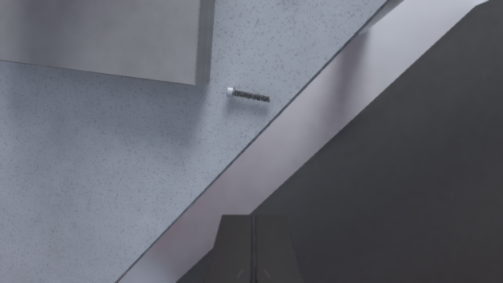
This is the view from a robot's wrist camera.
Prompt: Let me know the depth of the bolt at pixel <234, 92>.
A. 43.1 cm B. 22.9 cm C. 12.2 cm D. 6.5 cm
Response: B. 22.9 cm

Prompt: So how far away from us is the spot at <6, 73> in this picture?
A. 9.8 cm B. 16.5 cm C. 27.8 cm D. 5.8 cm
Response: C. 27.8 cm

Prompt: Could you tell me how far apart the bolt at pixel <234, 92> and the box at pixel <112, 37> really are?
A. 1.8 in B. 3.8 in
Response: B. 3.8 in

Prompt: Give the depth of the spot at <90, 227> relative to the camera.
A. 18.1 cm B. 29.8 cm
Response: B. 29.8 cm

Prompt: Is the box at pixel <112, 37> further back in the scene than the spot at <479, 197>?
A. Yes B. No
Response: B. No

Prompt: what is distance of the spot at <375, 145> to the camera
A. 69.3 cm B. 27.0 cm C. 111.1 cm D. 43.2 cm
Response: A. 69.3 cm

